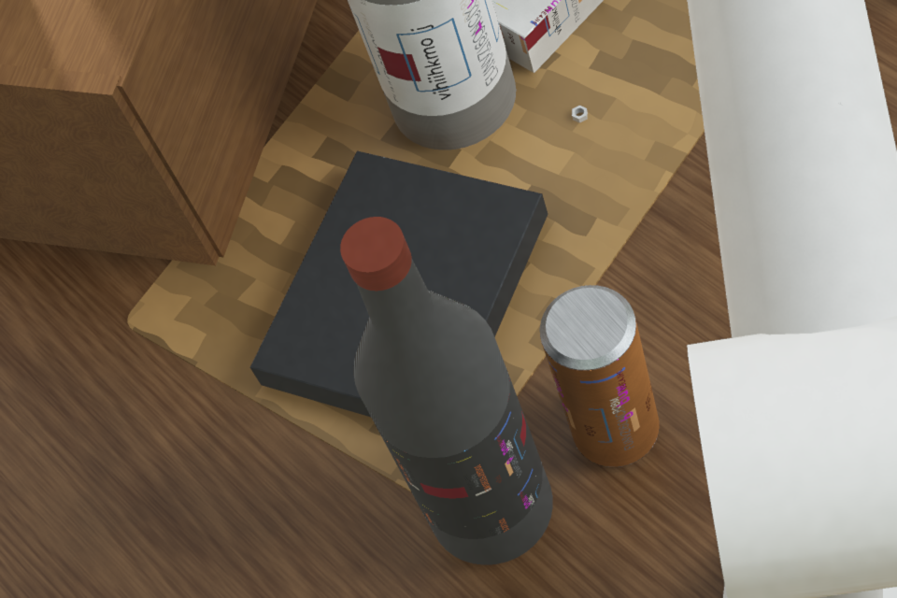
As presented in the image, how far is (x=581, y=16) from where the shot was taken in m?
1.237

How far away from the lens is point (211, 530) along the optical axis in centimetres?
110.4

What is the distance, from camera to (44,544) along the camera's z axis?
1123mm

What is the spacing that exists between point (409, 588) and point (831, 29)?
1.773 feet

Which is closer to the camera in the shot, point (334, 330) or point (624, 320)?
point (624, 320)

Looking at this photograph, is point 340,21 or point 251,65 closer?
point 251,65

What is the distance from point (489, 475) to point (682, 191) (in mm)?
292

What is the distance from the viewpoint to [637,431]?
3.396ft

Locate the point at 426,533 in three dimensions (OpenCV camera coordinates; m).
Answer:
(-0.013, 0.141, 1.073)

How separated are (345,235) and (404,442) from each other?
142mm

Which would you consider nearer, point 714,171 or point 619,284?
point 714,171

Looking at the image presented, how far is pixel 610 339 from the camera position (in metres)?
0.960

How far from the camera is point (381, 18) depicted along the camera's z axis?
1.096 meters

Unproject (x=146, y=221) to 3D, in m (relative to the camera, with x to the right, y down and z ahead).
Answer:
(-0.199, -0.051, 1.171)

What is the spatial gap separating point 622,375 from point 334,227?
271 mm

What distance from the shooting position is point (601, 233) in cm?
115.3

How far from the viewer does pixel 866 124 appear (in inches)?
23.25

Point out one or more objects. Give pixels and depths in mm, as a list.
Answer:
- bottle (445, 405): 888 mm
